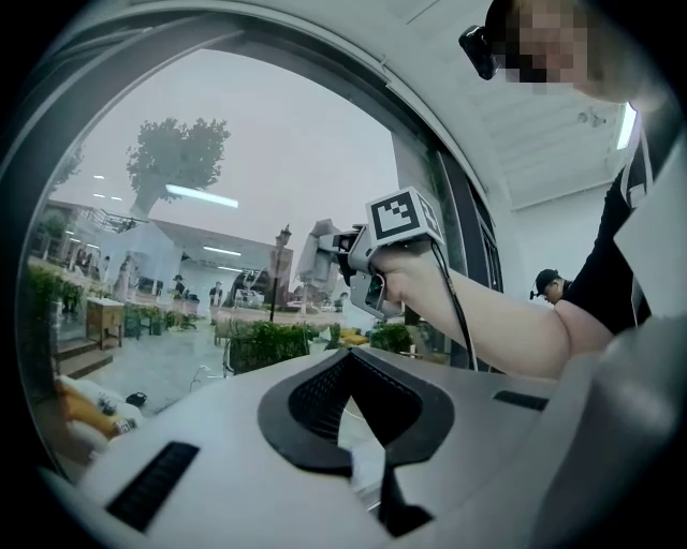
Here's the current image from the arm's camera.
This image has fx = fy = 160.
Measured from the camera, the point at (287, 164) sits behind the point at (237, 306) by 0.106 m.
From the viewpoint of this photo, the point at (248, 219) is 0.458 m away.
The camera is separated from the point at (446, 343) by 0.835 m.
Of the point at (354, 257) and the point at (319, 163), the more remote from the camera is the point at (319, 163).
